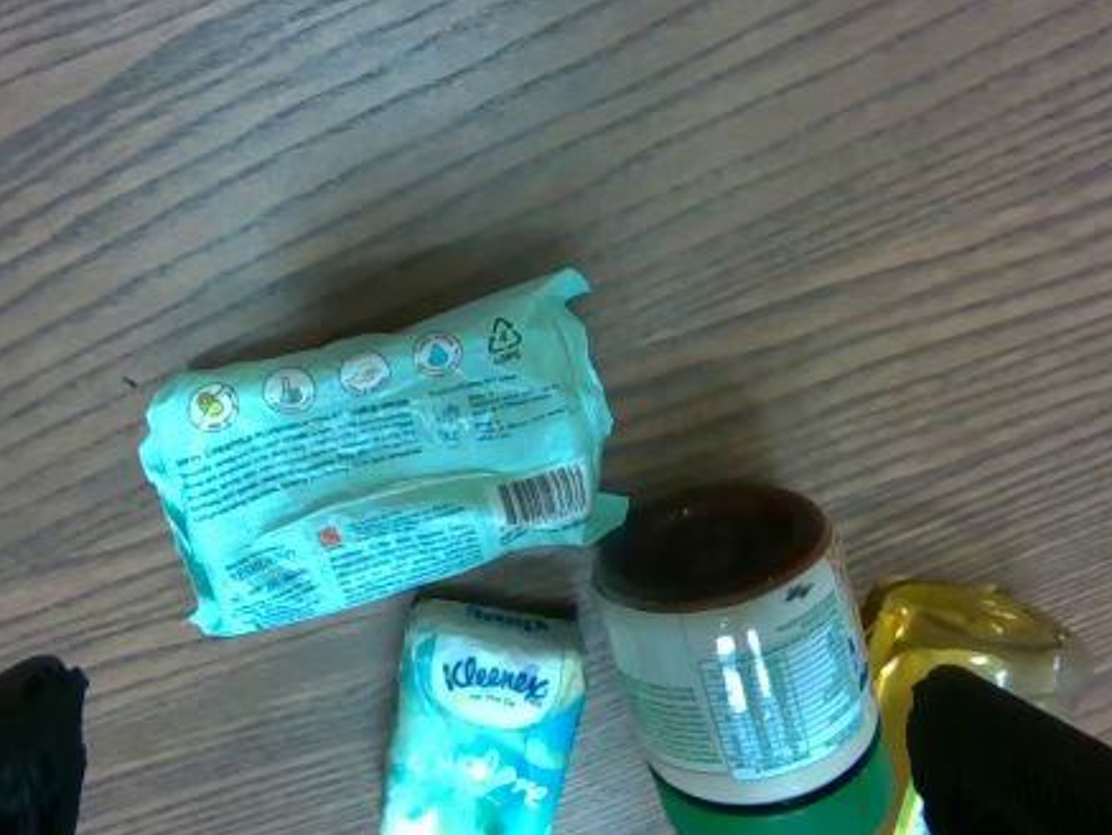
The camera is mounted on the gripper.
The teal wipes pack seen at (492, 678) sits 23.1 centimeters from the camera.
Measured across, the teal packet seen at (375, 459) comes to 7.1 centimeters.
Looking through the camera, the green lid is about 20.8 centimeters away.
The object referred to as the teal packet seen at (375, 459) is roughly 12.0 centimeters long.
